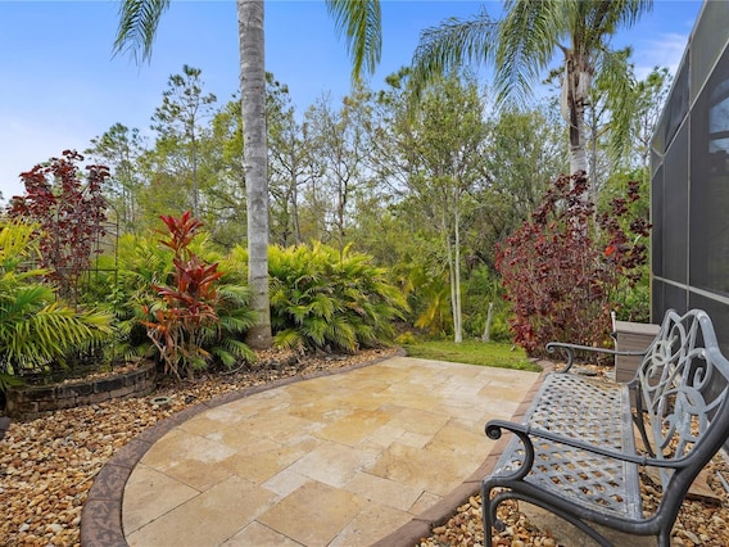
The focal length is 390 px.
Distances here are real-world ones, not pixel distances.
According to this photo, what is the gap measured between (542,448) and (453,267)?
28.2ft

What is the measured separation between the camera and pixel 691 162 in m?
2.91

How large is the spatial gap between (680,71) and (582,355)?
115 inches

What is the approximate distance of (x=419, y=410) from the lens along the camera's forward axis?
10.3 ft

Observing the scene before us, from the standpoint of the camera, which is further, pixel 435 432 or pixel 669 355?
pixel 435 432

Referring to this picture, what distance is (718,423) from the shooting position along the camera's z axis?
1.03m

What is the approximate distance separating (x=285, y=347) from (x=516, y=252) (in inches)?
123

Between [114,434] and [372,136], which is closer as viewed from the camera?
[114,434]

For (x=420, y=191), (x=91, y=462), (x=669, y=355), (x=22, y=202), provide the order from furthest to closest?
(x=420, y=191)
(x=22, y=202)
(x=91, y=462)
(x=669, y=355)

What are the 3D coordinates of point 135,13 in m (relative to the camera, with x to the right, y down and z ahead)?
(-2.86, -3.26, 4.98)

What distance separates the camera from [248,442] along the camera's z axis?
2615mm

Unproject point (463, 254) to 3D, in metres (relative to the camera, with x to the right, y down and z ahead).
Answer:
(2.62, -0.49, 10.24)

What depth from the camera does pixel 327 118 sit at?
12.3 metres

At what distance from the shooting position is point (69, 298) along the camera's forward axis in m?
3.76

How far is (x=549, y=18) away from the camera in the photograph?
471cm

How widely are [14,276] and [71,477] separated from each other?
166 centimetres

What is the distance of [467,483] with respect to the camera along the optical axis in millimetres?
2032

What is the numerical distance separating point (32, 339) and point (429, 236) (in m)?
8.72

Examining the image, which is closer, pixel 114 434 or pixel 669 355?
pixel 669 355

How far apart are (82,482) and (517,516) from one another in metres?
2.21

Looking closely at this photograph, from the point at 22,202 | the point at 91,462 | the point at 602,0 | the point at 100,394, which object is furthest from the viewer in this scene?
the point at 602,0

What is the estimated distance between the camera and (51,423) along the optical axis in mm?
2805

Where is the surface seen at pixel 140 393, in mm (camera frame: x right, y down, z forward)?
(-1910, 1027, 3401)
